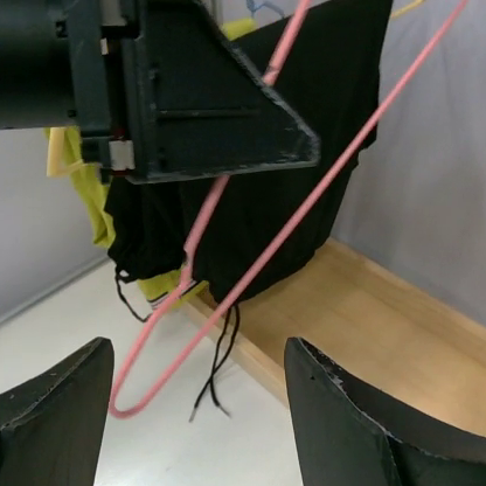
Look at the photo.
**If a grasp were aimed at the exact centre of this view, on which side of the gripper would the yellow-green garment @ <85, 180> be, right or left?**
left

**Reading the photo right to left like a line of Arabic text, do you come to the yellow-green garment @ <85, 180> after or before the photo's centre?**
after

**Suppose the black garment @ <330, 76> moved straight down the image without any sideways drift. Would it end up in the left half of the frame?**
no

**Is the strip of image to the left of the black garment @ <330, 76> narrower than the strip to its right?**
no

